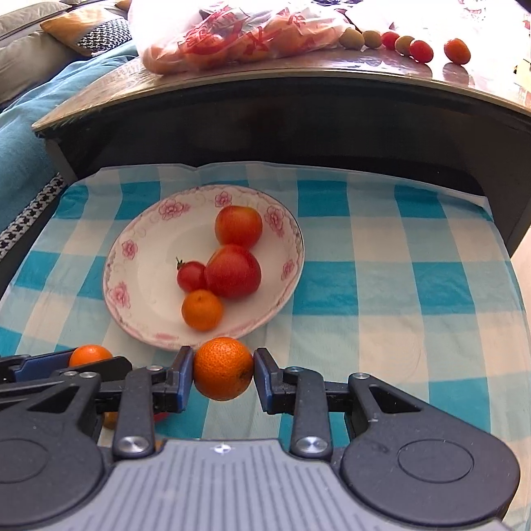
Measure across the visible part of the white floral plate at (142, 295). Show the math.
Physical span ≈ 18.2 cm
Edges: (102, 285), (303, 245)
Span in the image = √((303 - 102)² + (285 - 245)²) = 205 px
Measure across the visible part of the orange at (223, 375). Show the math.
Physical span ≈ 3.0 cm
Edges: (223, 337), (223, 400)
Span in the image = 400 - 337 = 63 px
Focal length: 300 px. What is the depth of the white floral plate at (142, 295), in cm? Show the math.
Distance from the camera = focal length × physical span / span in the image = 300 × 18.2 / 205 = 26.6 cm
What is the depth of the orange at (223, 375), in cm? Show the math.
Distance from the camera = focal length × physical span / span in the image = 300 × 3.0 / 63 = 14.3 cm
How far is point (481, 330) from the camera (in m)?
0.18
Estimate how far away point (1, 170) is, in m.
0.32
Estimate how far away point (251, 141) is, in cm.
29.7
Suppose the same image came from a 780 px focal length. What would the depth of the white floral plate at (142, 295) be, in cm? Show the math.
Distance from the camera = focal length × physical span / span in the image = 780 × 18.2 / 205 = 69.2 cm
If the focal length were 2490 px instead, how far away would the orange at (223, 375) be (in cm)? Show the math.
Distance from the camera = focal length × physical span / span in the image = 2490 × 3.0 / 63 = 118.6 cm
